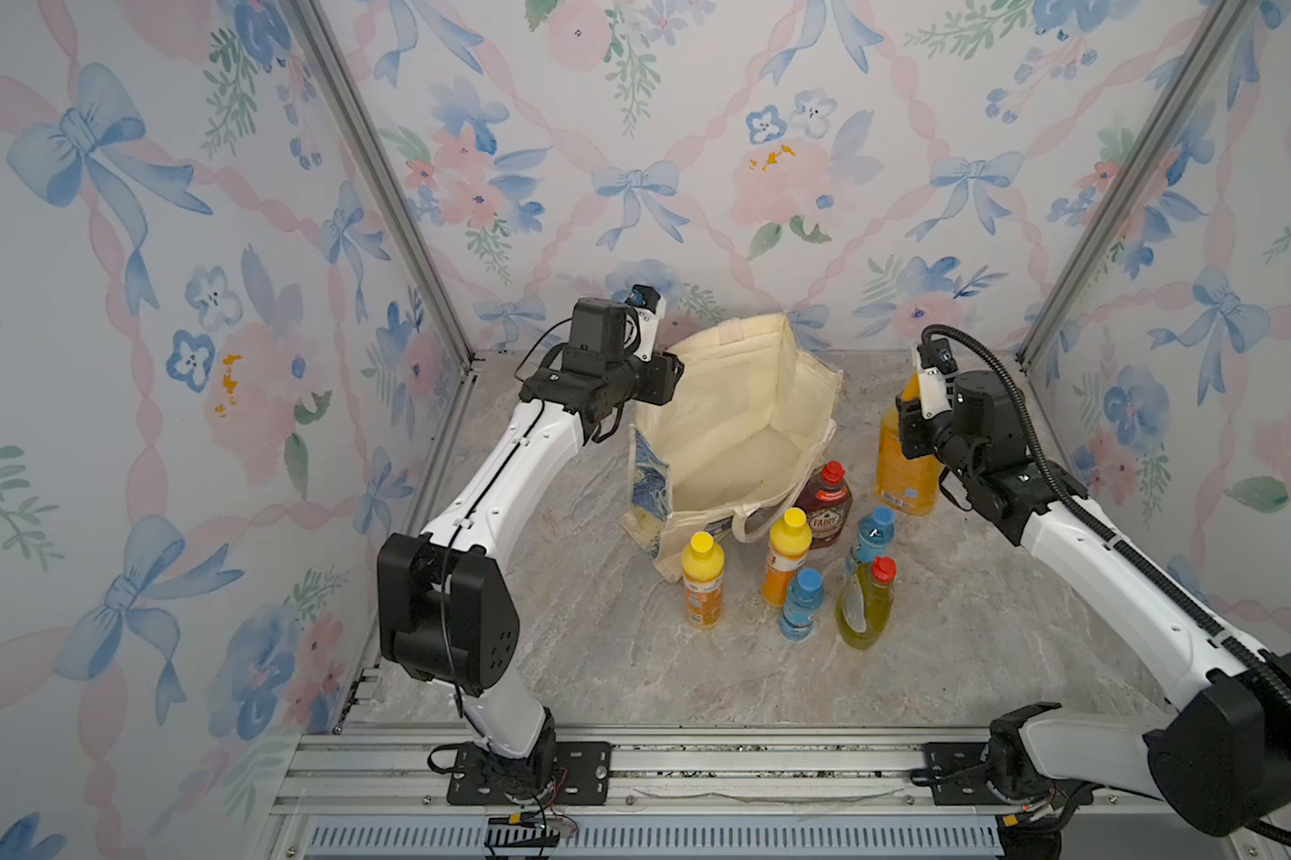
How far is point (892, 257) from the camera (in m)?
1.100
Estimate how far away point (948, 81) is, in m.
0.862
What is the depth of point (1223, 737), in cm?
39.6
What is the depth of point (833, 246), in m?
1.081
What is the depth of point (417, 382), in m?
1.106
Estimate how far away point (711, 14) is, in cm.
80.5
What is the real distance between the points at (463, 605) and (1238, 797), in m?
0.563
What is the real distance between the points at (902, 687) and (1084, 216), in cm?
84.2
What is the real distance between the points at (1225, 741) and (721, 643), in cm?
58.8
